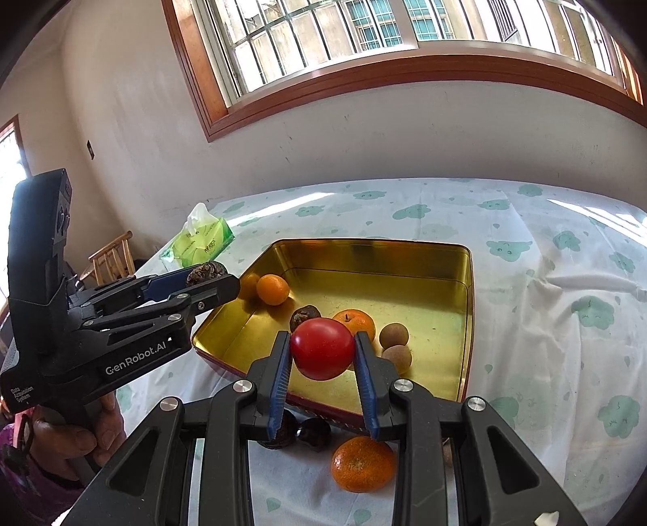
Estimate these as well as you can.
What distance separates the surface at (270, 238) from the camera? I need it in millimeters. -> 444 mm
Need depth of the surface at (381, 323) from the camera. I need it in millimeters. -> 235 mm
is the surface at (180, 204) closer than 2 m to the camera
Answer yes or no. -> yes
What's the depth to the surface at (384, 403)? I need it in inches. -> 2.8 in
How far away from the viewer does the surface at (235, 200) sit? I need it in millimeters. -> 708 mm
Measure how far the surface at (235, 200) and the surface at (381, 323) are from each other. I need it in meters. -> 0.636 m
